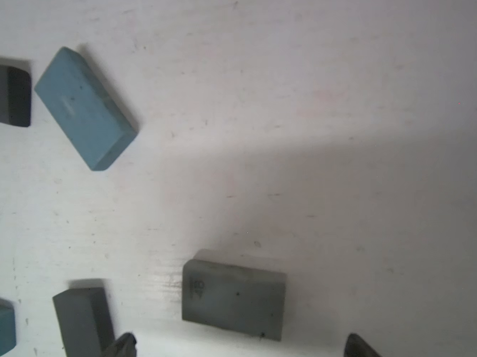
**Drawing a vertical divider line midway between the dark eraser at pixel (82, 323) and the grey eraser at pixel (234, 298), which side of it is the dark eraser at pixel (82, 323) on, right or left?
A. left
B. right**
A

**In image coordinates where x increases rightward, what sign, positive or negative, does the horizontal displacement from the dark eraser at pixel (82, 323) to the grey eraser at pixel (234, 298) have?
A. positive
B. negative**
A

